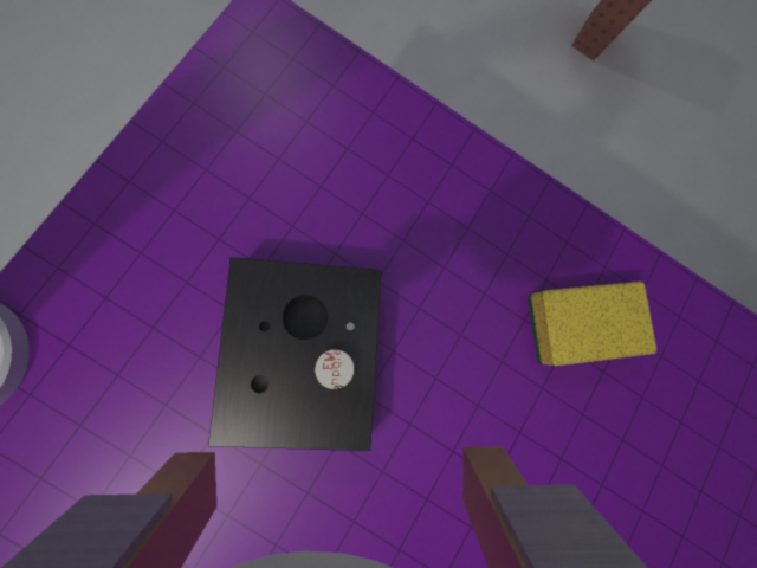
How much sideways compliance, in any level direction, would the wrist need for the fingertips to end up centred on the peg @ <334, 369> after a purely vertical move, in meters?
0.029
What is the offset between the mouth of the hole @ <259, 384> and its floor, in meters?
0.012
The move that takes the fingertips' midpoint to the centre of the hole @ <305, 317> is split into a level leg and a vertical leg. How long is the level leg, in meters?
0.067
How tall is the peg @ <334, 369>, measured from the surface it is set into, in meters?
0.012
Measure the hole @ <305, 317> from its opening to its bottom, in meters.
0.034
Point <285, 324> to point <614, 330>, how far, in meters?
0.261
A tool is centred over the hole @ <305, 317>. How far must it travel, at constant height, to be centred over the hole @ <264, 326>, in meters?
0.028
